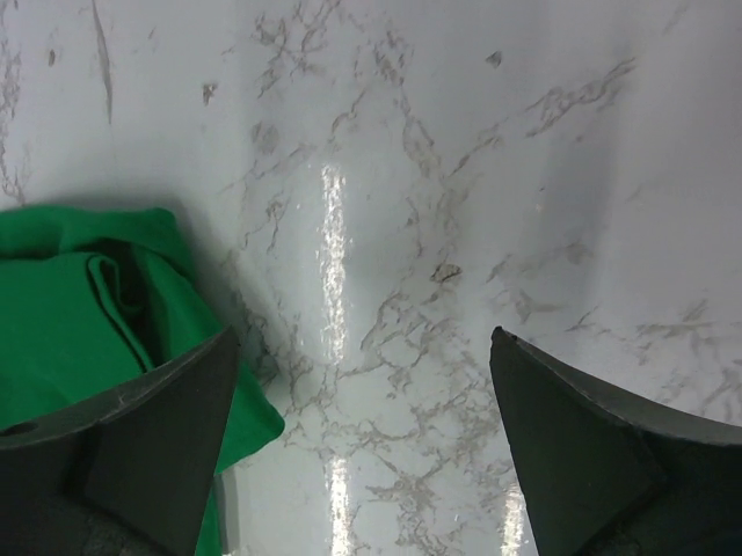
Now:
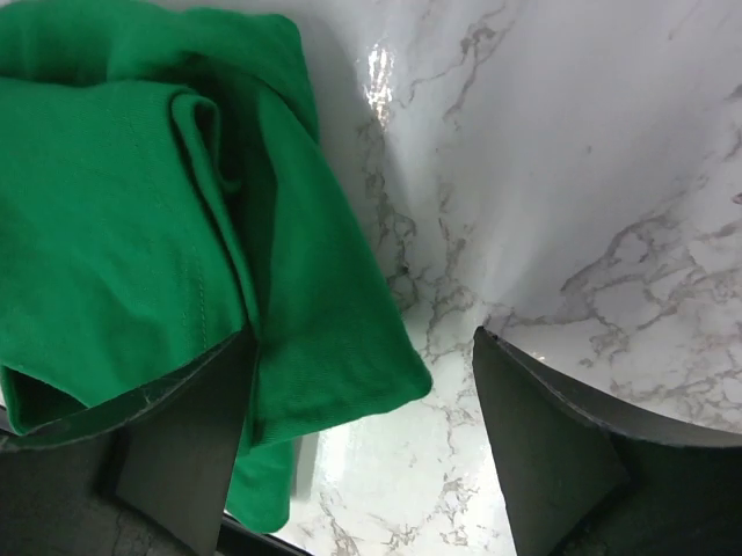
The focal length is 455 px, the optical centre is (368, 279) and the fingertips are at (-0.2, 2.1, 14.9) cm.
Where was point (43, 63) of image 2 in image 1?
[17, 248]
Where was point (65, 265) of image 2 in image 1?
[30, 382]
